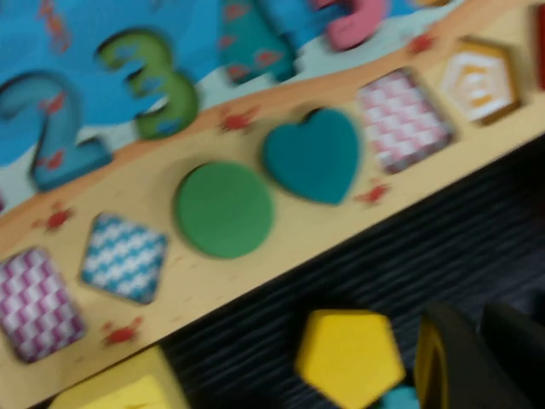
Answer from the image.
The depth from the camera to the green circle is 17 centimeters.
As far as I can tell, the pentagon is 18 centimeters from the camera.
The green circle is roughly 3 centimeters across.
